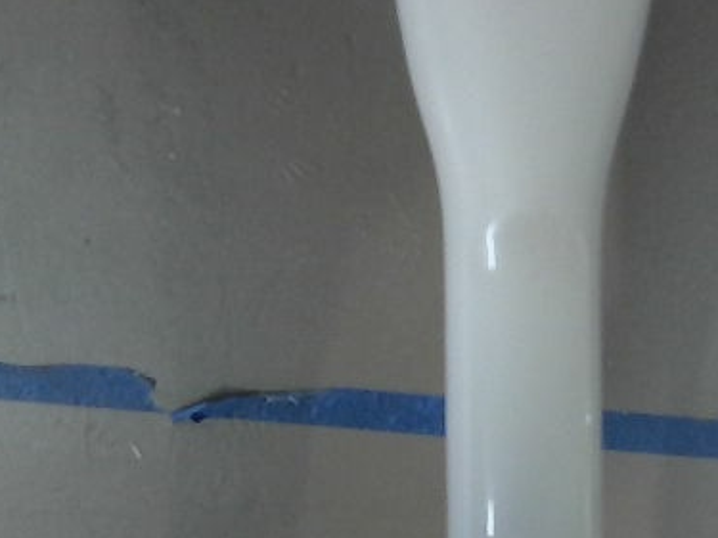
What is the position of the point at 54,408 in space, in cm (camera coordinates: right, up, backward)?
(-6.8, -3.2, -20.6)

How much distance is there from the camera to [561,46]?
13.2cm

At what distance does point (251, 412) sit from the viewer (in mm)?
203

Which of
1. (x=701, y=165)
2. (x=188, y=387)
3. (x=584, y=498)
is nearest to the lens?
(x=584, y=498)

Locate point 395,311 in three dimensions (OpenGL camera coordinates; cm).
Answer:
(0.8, -0.9, -19.5)

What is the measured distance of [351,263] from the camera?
19.3 cm

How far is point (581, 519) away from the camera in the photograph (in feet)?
0.43

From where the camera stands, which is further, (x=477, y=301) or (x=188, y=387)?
(x=188, y=387)

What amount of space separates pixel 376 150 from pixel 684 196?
6.6cm

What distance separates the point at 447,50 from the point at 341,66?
50mm

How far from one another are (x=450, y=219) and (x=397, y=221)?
0.168 ft

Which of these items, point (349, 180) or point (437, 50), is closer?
point (437, 50)

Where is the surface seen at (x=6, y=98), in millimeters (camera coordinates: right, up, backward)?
(-70, 34, -188)

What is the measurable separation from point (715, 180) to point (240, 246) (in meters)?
0.10

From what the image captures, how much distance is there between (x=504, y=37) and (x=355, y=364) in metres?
0.09

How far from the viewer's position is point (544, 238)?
0.13 meters

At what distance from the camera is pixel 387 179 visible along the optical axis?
18.7 cm

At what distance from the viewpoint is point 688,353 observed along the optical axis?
0.19 m

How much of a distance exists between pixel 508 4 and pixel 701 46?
0.215 feet

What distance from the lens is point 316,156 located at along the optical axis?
18.7 cm

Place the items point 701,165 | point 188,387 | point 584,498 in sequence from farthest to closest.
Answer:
point 188,387 > point 701,165 > point 584,498

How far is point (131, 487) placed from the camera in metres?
0.21

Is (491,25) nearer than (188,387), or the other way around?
(491,25)
